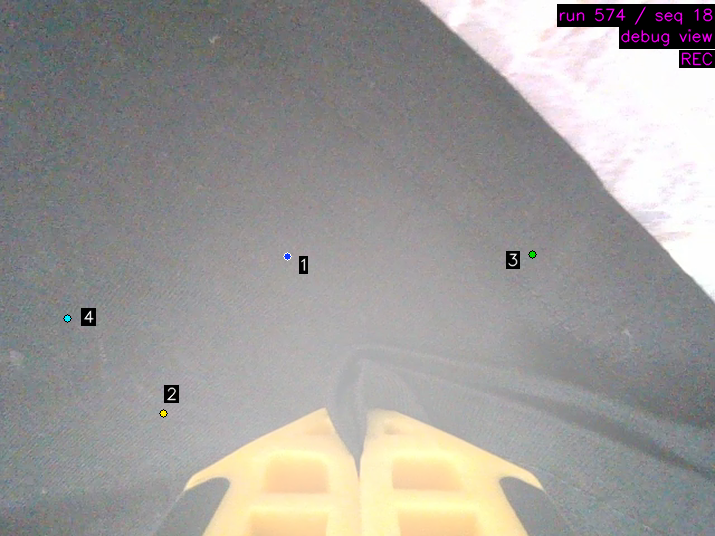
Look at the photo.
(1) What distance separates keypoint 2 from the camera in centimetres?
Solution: Roughly 9.2 centimeters.
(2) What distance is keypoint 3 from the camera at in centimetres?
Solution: Close to 7.9 centimeters.
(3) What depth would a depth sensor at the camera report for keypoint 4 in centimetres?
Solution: That's 8.8 centimeters.
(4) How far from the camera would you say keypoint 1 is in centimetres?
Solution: It's 8.3 centimeters away.
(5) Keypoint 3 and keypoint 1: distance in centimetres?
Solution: ~4.5 centimeters
